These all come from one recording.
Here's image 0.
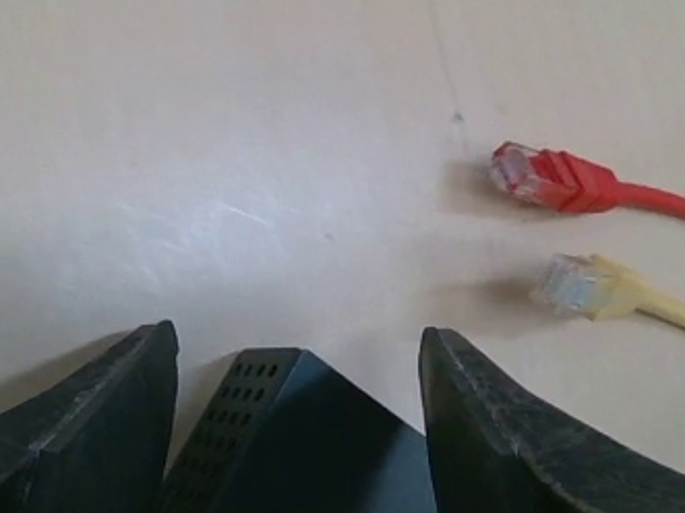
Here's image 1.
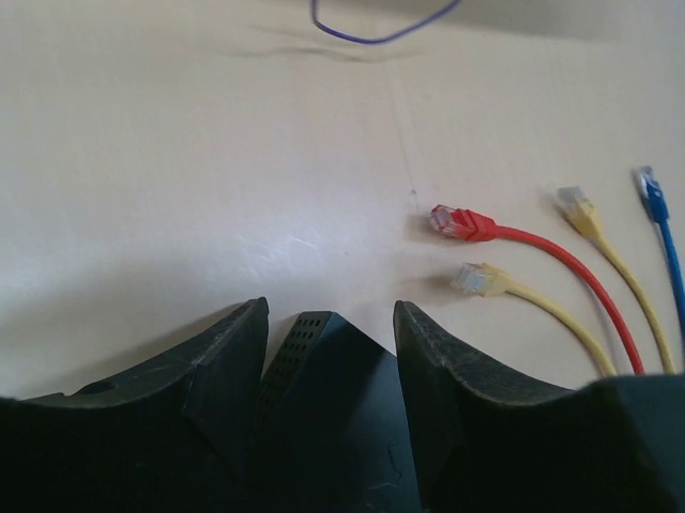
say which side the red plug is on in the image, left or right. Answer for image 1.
right
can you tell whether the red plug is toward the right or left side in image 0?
right
